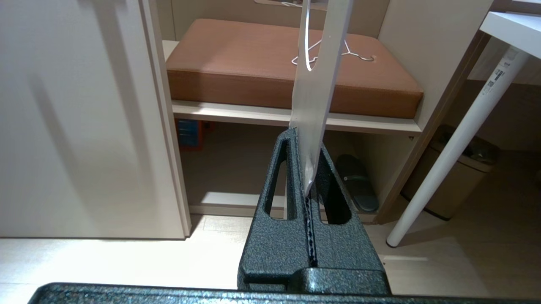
Measure how much further back the spot at pixel (x=504, y=120) is relative to the spot at pixel (x=174, y=31). Measure in cm. No need to be exact.
The spot at pixel (x=504, y=120) is farther by 30 centimeters.

What is the Euclidean distance between the spot at pixel (x=361, y=38) and the spot at pixel (x=174, y=31) (cm)? No need to be exact.
The distance is about 71 centimeters.

Check if the spot at pixel (x=116, y=23) is closer to camera than the spot at pixel (x=506, y=208).
yep

